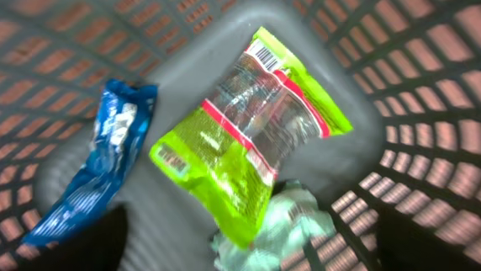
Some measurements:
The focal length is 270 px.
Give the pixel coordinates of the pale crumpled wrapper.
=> 293,225
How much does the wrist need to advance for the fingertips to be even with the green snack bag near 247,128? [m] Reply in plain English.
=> 0.171 m in the pointing direction.
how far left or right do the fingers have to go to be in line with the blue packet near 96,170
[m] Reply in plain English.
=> 0.163 m left to line up with the blue packet near 96,170.
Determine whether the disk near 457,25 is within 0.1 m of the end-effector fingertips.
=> I don't see the disk anywhere in the frame.
